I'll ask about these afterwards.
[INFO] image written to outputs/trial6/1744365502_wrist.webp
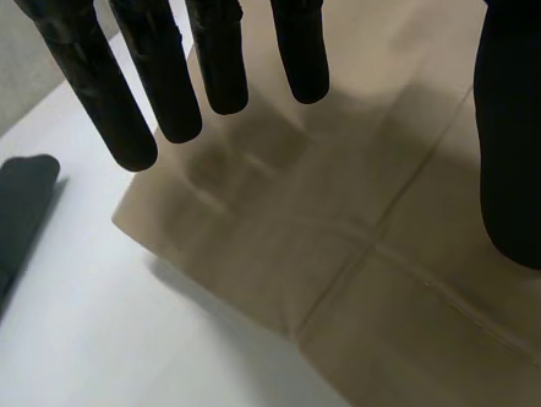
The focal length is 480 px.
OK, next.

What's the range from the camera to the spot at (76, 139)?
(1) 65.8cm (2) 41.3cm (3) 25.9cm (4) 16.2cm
(2) 41.3cm
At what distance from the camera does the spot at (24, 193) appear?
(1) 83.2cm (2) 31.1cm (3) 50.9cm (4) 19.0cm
(2) 31.1cm
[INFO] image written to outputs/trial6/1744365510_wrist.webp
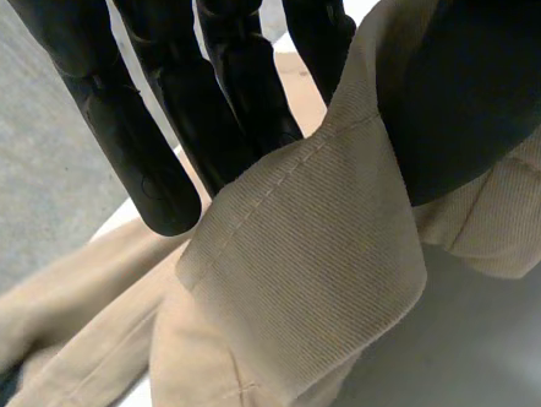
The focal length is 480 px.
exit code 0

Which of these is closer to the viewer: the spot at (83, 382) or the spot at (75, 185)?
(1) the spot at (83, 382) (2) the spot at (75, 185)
(1) the spot at (83, 382)
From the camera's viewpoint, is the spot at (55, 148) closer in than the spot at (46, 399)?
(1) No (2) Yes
(1) No
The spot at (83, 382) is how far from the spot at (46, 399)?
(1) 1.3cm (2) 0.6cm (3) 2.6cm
(3) 2.6cm
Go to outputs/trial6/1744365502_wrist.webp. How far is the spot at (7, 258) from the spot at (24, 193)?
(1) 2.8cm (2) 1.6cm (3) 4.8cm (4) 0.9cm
(3) 4.8cm
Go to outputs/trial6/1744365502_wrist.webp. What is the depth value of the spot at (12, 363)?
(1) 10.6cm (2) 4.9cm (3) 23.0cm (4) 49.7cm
(3) 23.0cm
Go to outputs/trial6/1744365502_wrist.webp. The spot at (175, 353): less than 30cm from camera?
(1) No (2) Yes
(2) Yes
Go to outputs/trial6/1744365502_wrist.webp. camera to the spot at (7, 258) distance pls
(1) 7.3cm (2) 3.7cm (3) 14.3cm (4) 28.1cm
(4) 28.1cm
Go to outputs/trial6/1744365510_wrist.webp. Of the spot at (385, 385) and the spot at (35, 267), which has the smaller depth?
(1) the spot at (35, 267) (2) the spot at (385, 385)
(2) the spot at (385, 385)
